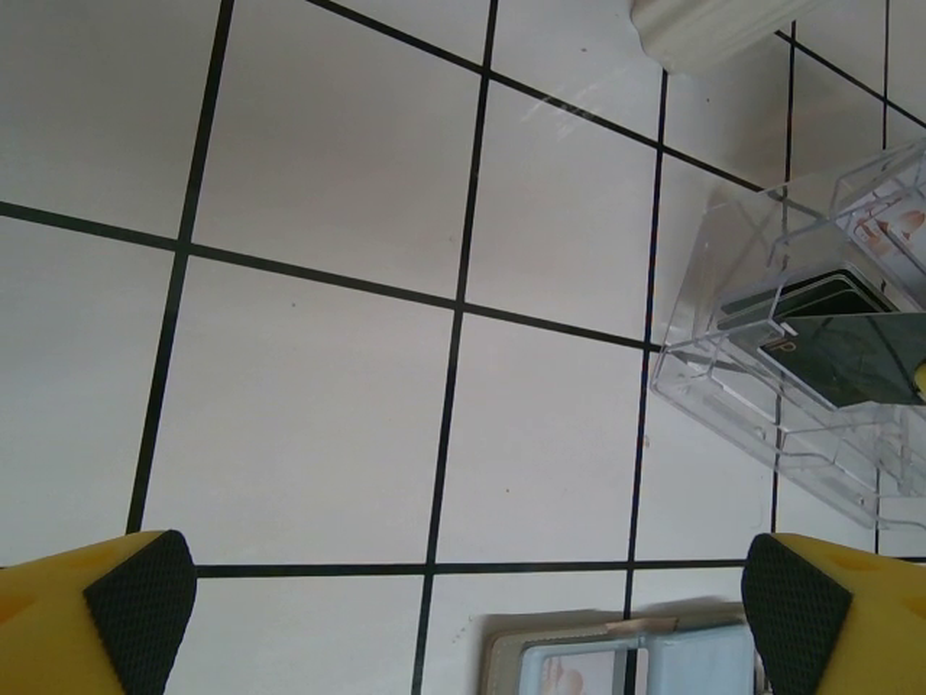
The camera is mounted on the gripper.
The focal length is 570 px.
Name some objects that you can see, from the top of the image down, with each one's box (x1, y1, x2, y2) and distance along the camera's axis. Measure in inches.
1. clear plastic organizer: [651, 140, 926, 530], 10.1 in
2. dark green card: [761, 313, 926, 407], 9.7 in

